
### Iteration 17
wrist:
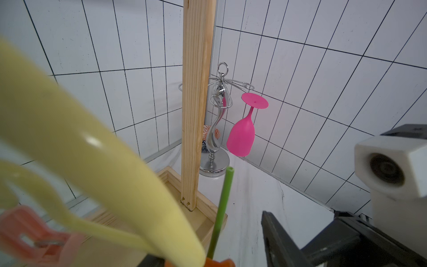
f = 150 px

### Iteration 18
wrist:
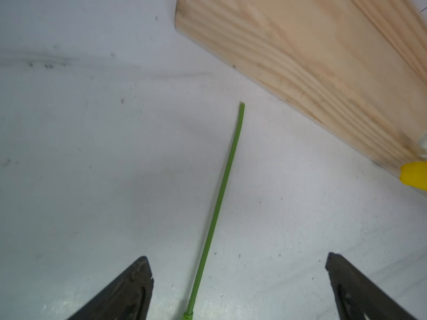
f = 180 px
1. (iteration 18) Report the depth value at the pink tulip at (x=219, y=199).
Somewhere near 16.8 centimeters.
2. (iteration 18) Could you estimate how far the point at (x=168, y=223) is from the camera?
15.3 centimeters or so.
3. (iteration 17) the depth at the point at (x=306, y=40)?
The depth is 42.5 centimeters.
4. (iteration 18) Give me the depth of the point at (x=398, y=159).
Close to 23.0 centimeters.
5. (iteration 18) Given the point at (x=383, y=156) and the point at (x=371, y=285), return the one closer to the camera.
The point at (x=371, y=285) is in front.
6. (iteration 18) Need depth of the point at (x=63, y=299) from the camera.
Maybe 12.8 centimeters.
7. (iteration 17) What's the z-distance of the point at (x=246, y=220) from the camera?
I'd say 42.8 centimeters.
